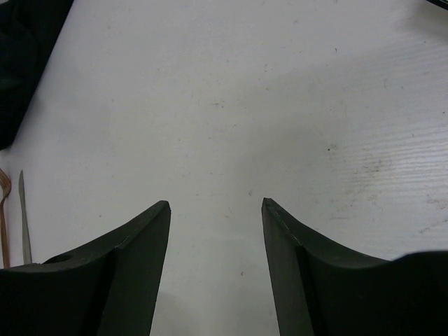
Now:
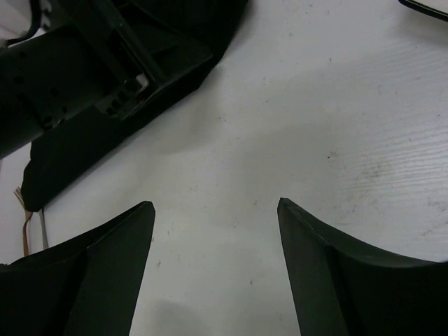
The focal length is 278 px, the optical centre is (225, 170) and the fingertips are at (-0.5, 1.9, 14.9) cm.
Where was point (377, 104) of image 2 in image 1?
[382, 98]
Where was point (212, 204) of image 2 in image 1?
[205, 192]
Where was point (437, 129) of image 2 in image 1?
[441, 127]
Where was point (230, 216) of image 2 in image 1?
[223, 206]
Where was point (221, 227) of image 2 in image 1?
[213, 217]
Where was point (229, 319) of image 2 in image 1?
[218, 310]
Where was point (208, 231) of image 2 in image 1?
[200, 220]
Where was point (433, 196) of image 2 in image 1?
[433, 193]
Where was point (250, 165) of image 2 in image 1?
[246, 154]
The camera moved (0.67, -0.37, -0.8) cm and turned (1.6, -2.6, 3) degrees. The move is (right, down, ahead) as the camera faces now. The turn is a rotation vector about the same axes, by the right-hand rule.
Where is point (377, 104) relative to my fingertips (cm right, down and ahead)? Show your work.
Same point in image 1: (382, 98)
Lens distortion: small
Corrected for the turn = (382, 98) rotated by (-1.6, 2.6, -3) degrees = (394, 96)
Disparity in x = 394 - 377 = 17 px
Pixels from centre = 394 - 225 = 169 px
Depth = (focal length · move right - pixels from centre · move ahead) / disparity = (278 · 0.67 - 169 · (-0.8)) / 17 = (186.26 - (-135.2)) / 17 = 321.46 / 17 = 18.9 cm
Right of the camera ≈ 10.5 cm
Down from the camera ≈ -4.5 cm
Offset = (right, down, depth) - fingertips = (10.5, -4.5, 18.9) - (-0.5, 1.9, 14.9) = (11.0, -6.4, 4.0) cm
Between the fingers? no
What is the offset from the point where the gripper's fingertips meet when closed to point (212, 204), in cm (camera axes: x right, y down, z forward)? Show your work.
Same point in image 1: (205, 192)
Lens distortion: small
Corrected for the turn = (205, 192) rotated by (-1.6, 2.6, -3) degrees = (219, 200)
Disparity in x = 219 - 212 = 7 px, too small to triangulate
Depth ≈ 25.6 cm
Right of the camera = (x - centre x) · depth / focal length = (212 - 225) · 25.6 / 278 = -1.2 cm
Down from the camera = (y - centre y) · depth / focal length = (204 - 170) · 25.6 / 278 = 3.1 cm
Offset = (right, down, depth) - fingertips = (-1.2, 3.1, 25.6) - (-0.5, 1.9, 14.9) = (-0.7, 1.2, 10.7) cm
Between the fingers? no
